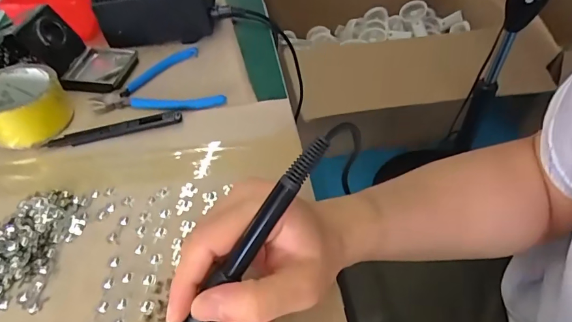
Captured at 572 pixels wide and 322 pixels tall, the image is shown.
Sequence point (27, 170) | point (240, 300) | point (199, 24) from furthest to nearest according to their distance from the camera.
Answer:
point (199, 24) → point (27, 170) → point (240, 300)

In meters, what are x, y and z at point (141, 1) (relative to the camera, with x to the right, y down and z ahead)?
(-0.175, -0.194, 0.491)

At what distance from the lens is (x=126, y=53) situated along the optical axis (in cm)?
50.5

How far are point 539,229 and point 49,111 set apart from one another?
479 mm

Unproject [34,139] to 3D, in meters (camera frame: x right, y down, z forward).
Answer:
(-0.262, -0.022, 0.416)

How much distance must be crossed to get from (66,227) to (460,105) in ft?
2.925

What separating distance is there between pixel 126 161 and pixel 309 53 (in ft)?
3.858

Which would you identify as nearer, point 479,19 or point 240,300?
point 240,300

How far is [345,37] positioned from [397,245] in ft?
4.089

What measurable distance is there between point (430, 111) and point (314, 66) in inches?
23.96

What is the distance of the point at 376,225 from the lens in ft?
0.984

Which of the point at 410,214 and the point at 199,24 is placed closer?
the point at 410,214

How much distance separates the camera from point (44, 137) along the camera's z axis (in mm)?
420

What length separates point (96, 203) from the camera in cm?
36.8

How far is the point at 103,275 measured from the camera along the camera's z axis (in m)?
0.321

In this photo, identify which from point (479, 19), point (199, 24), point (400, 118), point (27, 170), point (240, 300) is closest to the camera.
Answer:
point (240, 300)

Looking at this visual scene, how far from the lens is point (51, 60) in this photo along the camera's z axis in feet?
1.522

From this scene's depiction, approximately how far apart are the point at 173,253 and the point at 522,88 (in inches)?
50.96

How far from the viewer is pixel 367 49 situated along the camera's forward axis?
4.606 feet

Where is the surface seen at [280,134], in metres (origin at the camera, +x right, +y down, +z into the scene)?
(-0.006, -0.027, 0.423)

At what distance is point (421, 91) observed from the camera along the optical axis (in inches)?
55.60

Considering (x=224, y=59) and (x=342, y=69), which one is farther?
(x=342, y=69)

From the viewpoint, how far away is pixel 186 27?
1.730 feet
